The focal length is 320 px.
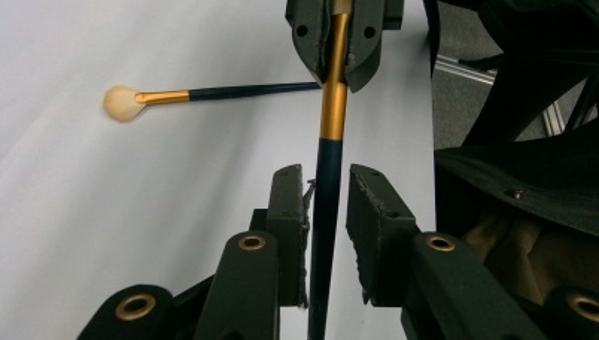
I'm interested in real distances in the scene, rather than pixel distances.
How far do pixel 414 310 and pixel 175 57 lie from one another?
250mm

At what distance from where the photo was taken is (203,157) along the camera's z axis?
0.703 feet

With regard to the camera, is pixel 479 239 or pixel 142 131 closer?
pixel 142 131

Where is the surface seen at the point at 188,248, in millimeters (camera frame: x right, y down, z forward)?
(-63, 45, 184)

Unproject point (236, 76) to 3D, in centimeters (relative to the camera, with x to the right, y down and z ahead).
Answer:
(-5.0, -7.3, 25.4)

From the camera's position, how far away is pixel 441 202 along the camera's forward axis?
331mm

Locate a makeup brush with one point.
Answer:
(325,178)

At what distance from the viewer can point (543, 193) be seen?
0.952 ft

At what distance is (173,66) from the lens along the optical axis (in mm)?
249

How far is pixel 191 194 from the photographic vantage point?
0.656ft

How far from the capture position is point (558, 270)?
0.828ft

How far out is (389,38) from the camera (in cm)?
30.7

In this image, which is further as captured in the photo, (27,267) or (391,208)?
(27,267)

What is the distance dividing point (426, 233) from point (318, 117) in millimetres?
180

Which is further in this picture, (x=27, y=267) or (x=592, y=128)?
(x=592, y=128)

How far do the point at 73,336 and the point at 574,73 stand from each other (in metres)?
0.516

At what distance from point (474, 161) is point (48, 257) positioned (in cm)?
38.8

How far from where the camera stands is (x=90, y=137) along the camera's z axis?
8.20 inches
